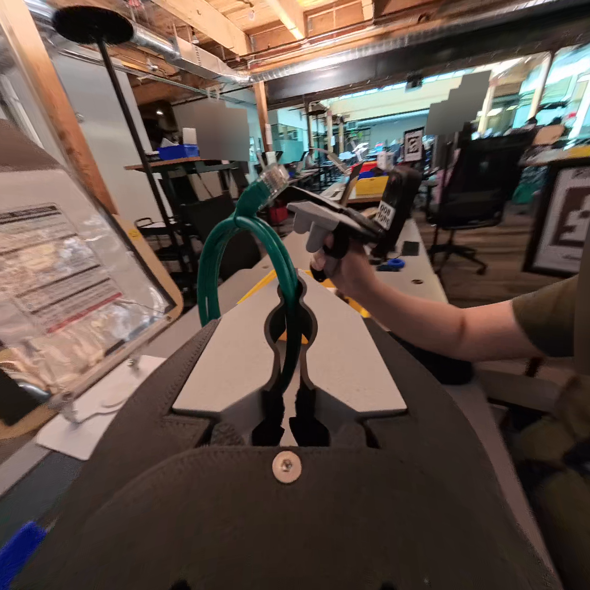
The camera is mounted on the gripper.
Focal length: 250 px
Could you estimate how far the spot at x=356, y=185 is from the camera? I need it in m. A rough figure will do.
2.0 m
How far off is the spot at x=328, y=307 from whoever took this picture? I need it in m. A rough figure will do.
0.1 m
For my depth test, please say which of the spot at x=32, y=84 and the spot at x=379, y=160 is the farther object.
the spot at x=379, y=160
